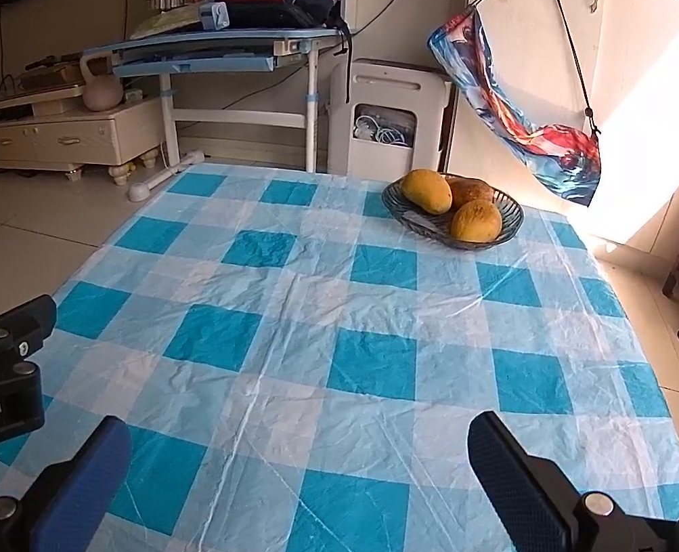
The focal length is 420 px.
> Does pixel [10, 268] appear closer to the camera than pixel [84, 55] in this picture? Return JSON.
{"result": true}
> Now find how far pixel [558, 195] is from pixel [73, 96]. (in centimetres) Return JSON.
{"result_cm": 177.9}
> Between pixel [136, 248] and pixel [558, 195], how much farther out is the latter? (in centimetres) Return JSON.
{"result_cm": 78.4}
> Find the depth of pixel [430, 467]. (in centimetres) Return JSON.
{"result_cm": 20.4}
> Is pixel [18, 24] at a shallower depth than pixel [73, 96]? Return JSON.
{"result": false}
> Taking depth into account, what's the distance between pixel [136, 248] and pixel [10, 268]? (in centimetres) Return JSON.
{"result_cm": 105.2}
